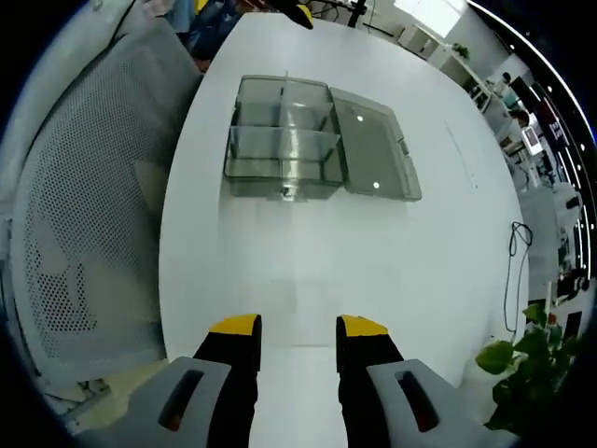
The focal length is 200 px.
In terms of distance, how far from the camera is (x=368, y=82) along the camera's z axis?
316mm

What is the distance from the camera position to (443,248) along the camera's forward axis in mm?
249

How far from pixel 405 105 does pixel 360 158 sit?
26.5 cm

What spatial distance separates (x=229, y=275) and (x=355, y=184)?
0.160 meters

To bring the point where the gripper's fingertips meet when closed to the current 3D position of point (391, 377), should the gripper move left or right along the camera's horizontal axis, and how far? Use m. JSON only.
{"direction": "right", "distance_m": 0.027}

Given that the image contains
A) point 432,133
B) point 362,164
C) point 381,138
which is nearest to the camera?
point 362,164

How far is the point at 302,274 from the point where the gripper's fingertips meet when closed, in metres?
0.073

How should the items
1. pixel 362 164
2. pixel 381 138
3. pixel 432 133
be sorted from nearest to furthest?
pixel 362 164, pixel 381 138, pixel 432 133

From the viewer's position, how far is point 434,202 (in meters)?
0.266

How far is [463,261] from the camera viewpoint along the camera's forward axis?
0.256 m

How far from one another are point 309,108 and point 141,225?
26.7cm

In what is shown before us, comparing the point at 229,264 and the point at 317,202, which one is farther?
the point at 317,202

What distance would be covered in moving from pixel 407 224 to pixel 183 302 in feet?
0.941

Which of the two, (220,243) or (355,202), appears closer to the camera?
(220,243)

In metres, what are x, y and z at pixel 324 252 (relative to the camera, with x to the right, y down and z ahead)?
(0.027, 0.026, 0.208)

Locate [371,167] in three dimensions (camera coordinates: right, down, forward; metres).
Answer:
(0.088, -0.074, 0.221)

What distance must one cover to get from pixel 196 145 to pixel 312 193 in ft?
0.512

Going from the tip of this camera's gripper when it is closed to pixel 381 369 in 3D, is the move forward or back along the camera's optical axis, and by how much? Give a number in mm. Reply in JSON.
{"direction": "back", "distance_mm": 73}

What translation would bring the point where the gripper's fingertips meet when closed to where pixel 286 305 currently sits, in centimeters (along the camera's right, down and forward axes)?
(-1.6, 1.5, 6.1)

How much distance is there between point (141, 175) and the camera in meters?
0.168

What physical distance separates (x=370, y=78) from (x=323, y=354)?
0.505 meters

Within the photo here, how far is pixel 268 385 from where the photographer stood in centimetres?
15.9

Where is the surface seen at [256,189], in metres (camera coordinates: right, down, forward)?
(-0.041, -0.037, 0.182)

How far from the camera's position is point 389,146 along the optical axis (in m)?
0.242

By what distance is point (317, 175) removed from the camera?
22.6 centimetres

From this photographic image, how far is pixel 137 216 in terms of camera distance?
6.20 inches

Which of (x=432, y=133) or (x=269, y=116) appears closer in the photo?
(x=269, y=116)
